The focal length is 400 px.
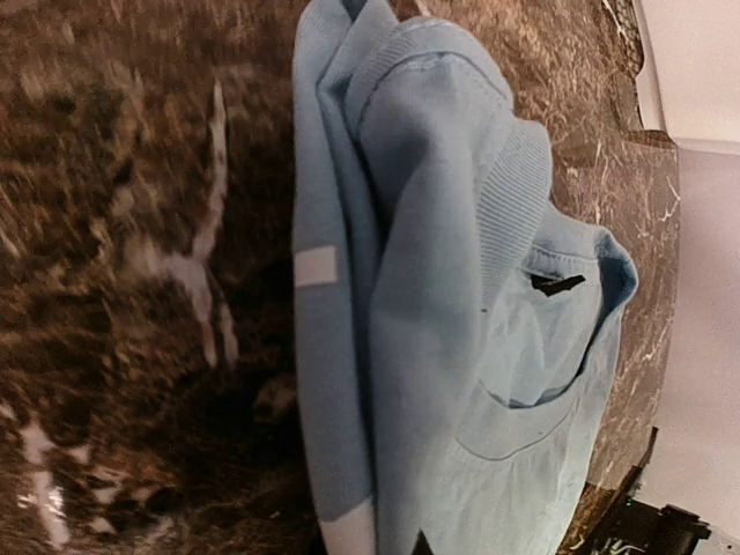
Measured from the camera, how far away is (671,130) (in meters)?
0.27

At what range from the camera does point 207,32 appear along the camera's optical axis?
81 millimetres

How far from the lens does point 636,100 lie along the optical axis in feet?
0.92

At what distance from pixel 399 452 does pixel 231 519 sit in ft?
0.22

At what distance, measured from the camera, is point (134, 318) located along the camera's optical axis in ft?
0.26

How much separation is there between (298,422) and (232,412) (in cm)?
2.1

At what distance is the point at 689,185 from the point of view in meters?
0.46

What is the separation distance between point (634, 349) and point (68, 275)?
1.372 feet

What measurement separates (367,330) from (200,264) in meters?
0.04

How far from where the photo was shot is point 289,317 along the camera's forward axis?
0.342 feet

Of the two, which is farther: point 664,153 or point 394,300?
point 664,153

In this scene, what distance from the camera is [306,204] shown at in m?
0.07

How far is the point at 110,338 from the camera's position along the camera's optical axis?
77 millimetres

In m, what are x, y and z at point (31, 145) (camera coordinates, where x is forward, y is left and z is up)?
(0.062, 0.071, 0.029)

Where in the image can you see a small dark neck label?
[556,282]

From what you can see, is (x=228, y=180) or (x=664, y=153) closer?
(x=228, y=180)

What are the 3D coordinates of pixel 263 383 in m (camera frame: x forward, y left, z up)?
(0.101, 0.026, -0.028)
